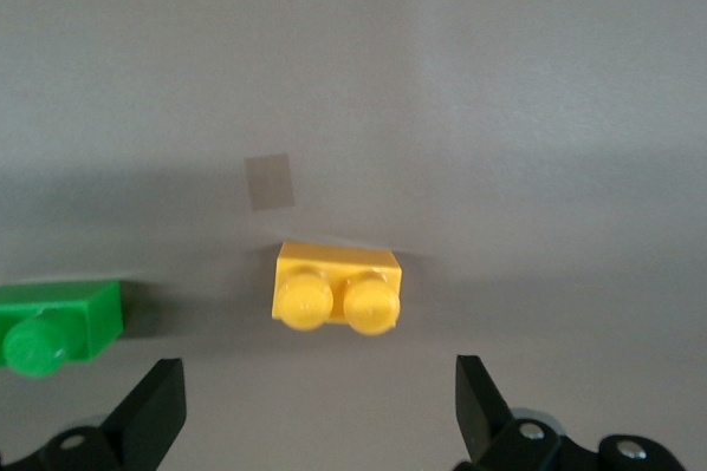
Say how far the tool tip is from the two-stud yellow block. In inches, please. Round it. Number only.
2

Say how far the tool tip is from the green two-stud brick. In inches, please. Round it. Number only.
5

